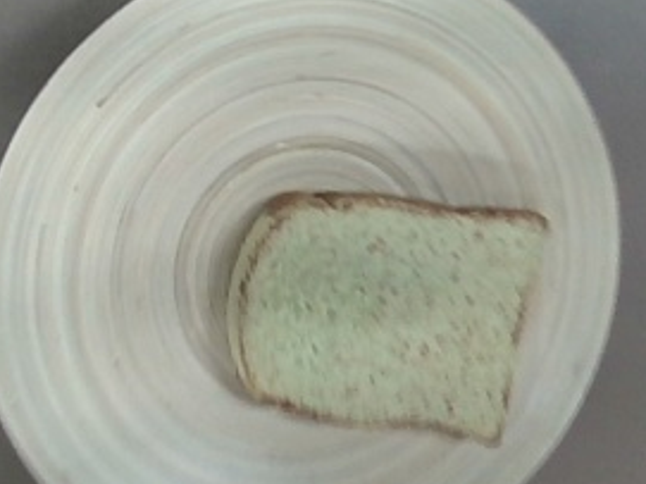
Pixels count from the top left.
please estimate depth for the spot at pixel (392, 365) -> 44.3cm
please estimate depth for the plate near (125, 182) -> 40.0cm
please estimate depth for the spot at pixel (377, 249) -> 43.3cm
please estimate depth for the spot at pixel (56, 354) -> 39.8cm
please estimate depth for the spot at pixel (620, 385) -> 53.7cm
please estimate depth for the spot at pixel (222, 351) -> 44.1cm
